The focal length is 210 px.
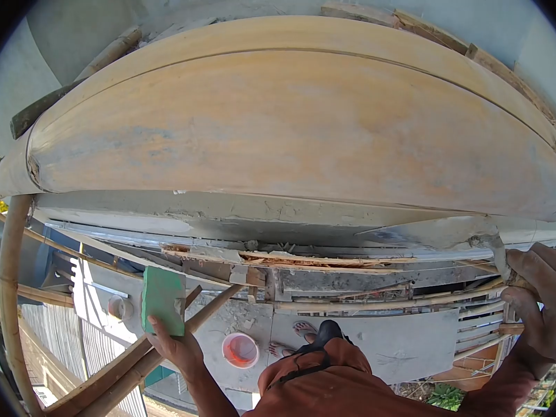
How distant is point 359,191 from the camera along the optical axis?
17.4 centimetres

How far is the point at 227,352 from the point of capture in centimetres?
108.4

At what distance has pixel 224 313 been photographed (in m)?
1.32

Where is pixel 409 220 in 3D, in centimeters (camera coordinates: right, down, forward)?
(10.5, 0.9, 14.8)

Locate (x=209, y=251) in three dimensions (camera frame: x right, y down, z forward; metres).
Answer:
(-0.047, 0.029, 0.140)

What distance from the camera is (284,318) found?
1296 mm

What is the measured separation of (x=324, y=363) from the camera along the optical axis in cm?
39.4

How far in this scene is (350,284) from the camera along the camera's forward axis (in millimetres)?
2224

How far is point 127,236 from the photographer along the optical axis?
0.27 m

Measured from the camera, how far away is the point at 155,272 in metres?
0.31

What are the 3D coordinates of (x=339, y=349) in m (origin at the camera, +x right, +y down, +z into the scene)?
(0.165, 0.381, 0.472)

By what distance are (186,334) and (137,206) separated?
25.6 cm

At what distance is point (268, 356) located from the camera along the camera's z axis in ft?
3.71
